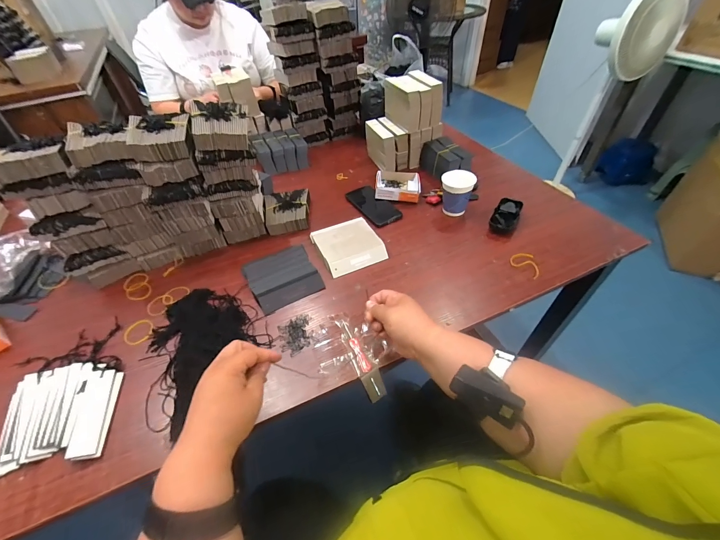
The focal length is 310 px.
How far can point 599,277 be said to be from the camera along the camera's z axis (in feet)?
2.379

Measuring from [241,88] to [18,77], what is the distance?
1.459 m

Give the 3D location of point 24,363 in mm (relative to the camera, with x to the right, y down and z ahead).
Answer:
(-583, 162, 541)

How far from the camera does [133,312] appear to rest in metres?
0.609

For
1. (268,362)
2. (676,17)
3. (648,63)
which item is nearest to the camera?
(268,362)

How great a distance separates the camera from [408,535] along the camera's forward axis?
243mm

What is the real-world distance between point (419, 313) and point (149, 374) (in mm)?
452

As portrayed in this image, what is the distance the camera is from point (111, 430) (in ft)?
1.487

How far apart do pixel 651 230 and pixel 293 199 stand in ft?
8.115

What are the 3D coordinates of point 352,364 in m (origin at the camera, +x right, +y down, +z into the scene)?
(-0.012, 0.153, 0.501)

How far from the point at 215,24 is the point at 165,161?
907 millimetres

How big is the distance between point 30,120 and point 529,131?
2.901 meters

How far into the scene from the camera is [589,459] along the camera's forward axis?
268 millimetres

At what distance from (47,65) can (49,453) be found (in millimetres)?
2016

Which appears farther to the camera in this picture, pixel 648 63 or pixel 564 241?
pixel 648 63

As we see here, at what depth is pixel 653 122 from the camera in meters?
1.834

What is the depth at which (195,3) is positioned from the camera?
0.939 meters

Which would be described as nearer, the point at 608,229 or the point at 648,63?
the point at 608,229

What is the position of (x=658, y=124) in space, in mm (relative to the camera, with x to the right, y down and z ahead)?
(1747, -851, 1809)

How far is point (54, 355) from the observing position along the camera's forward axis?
55.4 centimetres

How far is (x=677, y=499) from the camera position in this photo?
0.195 meters

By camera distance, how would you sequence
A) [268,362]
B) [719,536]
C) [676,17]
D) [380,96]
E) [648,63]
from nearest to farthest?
[719,536]
[268,362]
[380,96]
[676,17]
[648,63]

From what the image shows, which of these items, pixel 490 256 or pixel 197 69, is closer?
pixel 490 256
